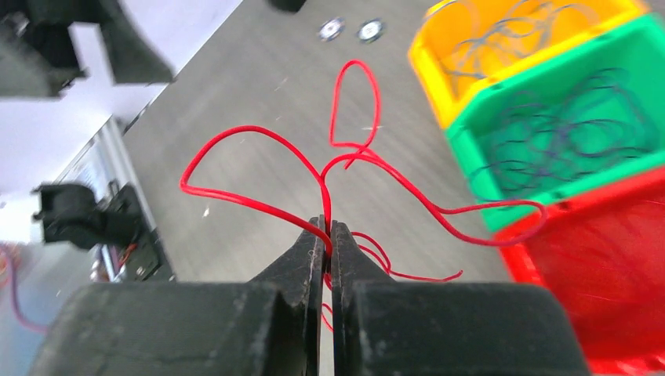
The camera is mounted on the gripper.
Input: Give the depth of the spot at pixel column 307, row 258 relative to the camera.
1. 16 mm 2. 98 mm 3. 30 mm 4. 54 mm
Output: 2.
Input: What's the camera depth reading for the spot at pixel column 23, row 225?
1. 211 mm 2. 445 mm
Output: 2.
Input: Which is nearer in depth, the spot at pixel column 517, row 191 or the spot at pixel column 204, row 166?
1. the spot at pixel column 517, row 191 2. the spot at pixel column 204, row 166
Output: 1.
Input: Tell me if the spot at pixel column 292, row 199 is beyond 1000 mm from the camera.
1. Yes 2. No
Output: 2.
Input: What is the depth value of the spot at pixel column 528, row 81?
1. 213 mm 2. 308 mm
Output: 2.
Input: What distance separates the spot at pixel column 297, row 123 from the camera?
1. 861 mm 2. 508 mm
Output: 2.
Input: I want to know how far the spot at pixel column 204, row 166 is from the spot at pixel column 297, row 123.
1. 87 mm 2. 186 mm 3. 862 mm 4. 401 mm
Output: 2.
